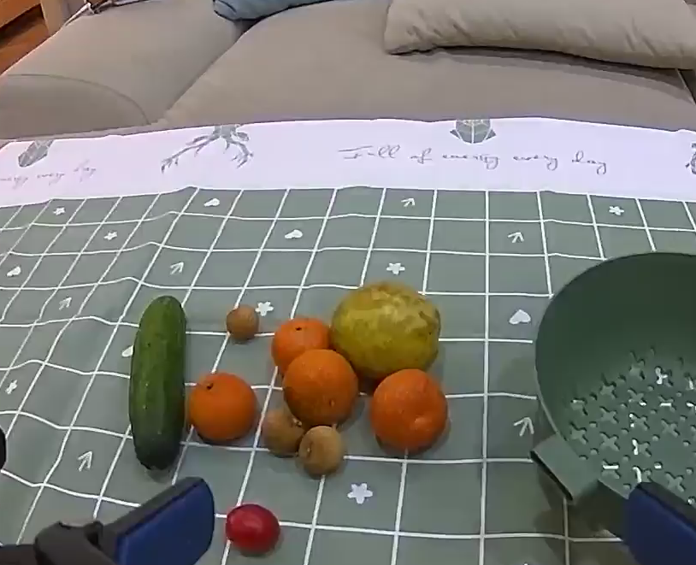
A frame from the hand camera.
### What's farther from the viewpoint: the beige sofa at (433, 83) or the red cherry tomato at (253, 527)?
The beige sofa.

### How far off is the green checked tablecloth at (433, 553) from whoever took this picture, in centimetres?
The depth is 32.2 cm.

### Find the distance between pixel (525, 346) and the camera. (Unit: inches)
Roughly 16.8 in.

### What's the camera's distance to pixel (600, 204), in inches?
I'd say 21.6 in.

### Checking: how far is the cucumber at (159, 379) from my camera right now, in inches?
The depth is 15.8 in.

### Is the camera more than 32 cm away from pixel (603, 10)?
Yes.

